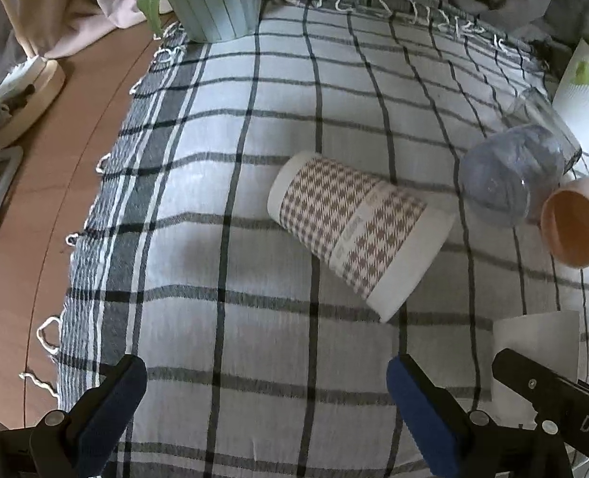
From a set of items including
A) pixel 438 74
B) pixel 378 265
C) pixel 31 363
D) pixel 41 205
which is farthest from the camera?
pixel 438 74

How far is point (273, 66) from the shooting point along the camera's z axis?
270mm

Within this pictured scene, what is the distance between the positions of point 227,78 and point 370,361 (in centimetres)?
28.1

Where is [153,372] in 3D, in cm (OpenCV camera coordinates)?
(-9.1, 8.5, 16.0)

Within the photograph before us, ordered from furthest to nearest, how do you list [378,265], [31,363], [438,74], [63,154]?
[438,74]
[63,154]
[31,363]
[378,265]

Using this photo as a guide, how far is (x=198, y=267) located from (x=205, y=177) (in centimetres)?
7.2

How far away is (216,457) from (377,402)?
0.356ft

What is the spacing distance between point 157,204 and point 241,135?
8.6 centimetres

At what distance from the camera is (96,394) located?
0.215 ft

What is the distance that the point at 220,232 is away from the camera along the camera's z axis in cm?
19.7

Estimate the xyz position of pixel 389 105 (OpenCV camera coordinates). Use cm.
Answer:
(9.3, -12.9, 25.2)

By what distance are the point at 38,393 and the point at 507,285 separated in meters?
0.397

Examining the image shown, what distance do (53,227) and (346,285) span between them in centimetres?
26.0

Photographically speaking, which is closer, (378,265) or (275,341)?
(378,265)

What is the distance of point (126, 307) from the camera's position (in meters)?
0.175

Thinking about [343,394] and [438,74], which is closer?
[343,394]

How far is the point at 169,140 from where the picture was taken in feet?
0.748

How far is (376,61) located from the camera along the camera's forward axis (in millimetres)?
282

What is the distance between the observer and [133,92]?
0.856 ft

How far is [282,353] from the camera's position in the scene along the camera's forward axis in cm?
16.8

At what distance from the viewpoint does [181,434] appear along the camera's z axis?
0.145 m

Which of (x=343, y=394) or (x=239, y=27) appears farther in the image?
(x=239, y=27)

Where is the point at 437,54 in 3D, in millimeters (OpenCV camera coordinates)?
(196, -251, 302)
